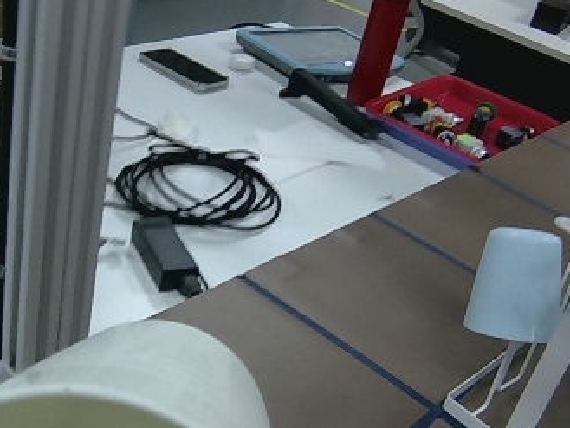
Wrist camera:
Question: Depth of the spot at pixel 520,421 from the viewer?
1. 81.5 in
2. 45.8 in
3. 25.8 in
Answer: 3

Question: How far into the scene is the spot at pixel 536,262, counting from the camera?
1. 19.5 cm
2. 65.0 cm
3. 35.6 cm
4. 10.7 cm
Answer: 2

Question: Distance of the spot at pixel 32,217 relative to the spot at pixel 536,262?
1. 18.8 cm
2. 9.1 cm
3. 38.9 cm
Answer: 3

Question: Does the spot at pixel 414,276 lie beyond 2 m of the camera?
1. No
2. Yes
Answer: 1

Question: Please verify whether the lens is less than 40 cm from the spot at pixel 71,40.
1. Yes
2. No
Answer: 2

